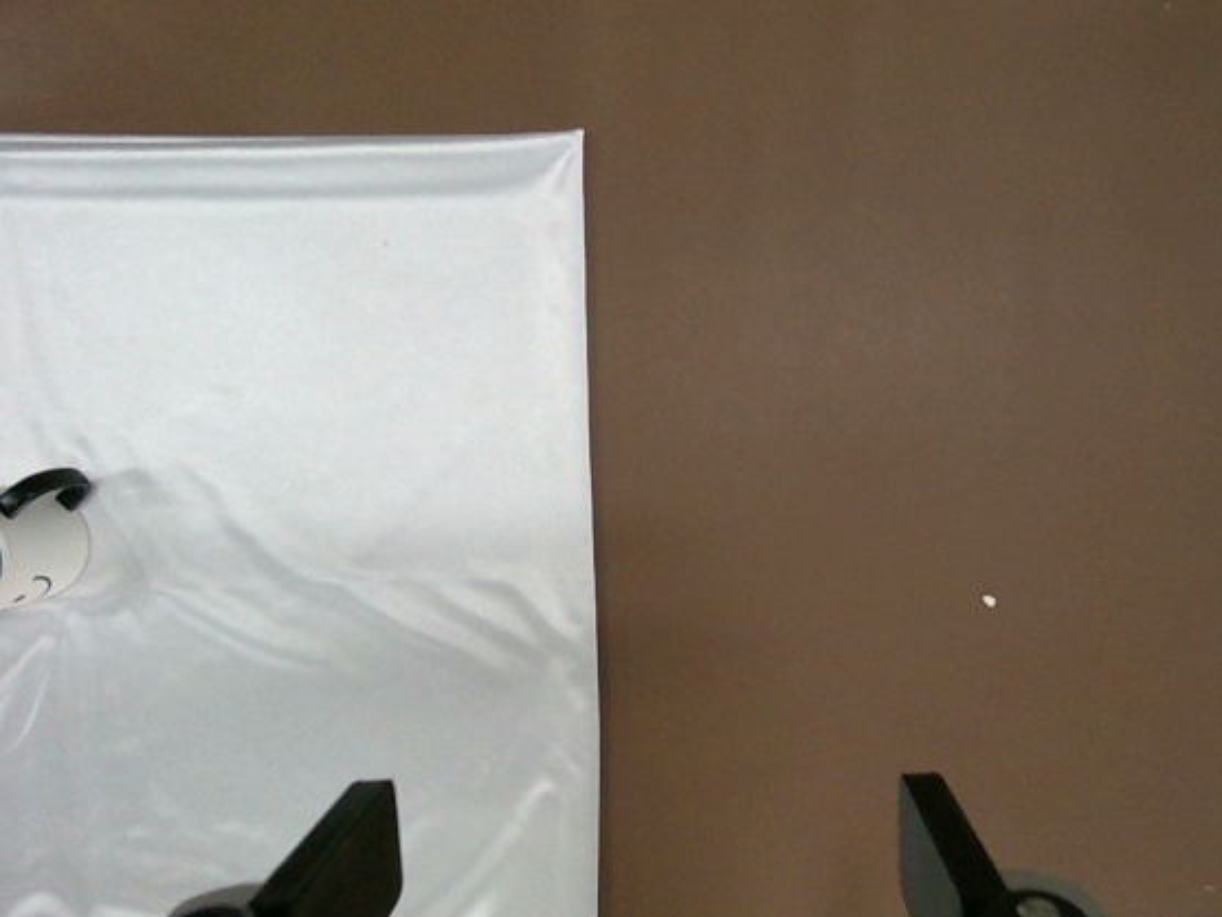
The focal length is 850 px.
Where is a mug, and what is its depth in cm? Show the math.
Position in the image: (42, 555)
Endpoints: (46, 471), (46, 599)
Span in the image = 599 - 471 = 128 px
True span: about 9.5 cm
Depth = focal length * true span / span in the image = 850 * 9.5 / 128 = 63.1 cm
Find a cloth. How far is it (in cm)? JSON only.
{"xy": [289, 385], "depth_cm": 64.4}
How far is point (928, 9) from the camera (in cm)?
62.4
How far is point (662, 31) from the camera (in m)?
0.63
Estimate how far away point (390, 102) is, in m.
0.63
